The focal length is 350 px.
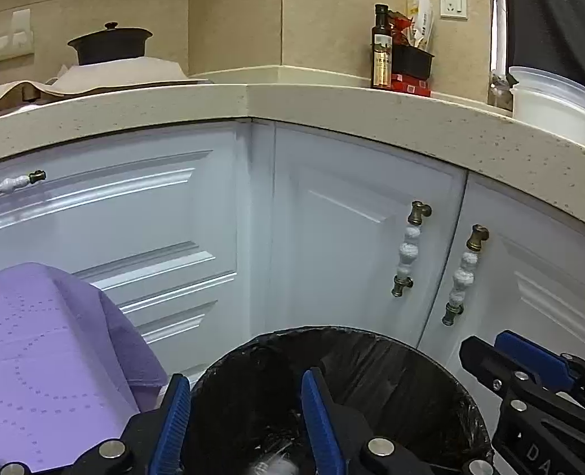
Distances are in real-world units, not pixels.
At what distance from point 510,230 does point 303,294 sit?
15.07 inches

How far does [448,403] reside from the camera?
0.285 meters

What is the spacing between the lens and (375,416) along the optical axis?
1.081 ft

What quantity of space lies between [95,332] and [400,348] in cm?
34.1

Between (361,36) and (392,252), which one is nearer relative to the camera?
(392,252)

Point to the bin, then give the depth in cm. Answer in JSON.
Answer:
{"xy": [455, 408], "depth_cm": 27.5}

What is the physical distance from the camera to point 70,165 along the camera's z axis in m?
0.424

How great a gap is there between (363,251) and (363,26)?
0.638 metres

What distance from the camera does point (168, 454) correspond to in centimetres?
7.1

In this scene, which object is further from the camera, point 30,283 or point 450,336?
point 450,336

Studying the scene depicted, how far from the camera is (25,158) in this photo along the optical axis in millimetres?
371

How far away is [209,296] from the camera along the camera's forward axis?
0.683m

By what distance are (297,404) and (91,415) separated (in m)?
0.264

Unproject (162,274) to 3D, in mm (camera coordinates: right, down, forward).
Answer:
(-237, 63, 596)

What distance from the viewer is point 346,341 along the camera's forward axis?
355 mm

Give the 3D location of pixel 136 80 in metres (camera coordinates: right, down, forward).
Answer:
(-0.264, -0.293, 0.531)

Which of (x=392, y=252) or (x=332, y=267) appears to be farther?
(x=332, y=267)

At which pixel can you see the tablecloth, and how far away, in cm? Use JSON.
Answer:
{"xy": [4, 346], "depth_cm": 18.5}

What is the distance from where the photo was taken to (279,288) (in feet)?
2.161
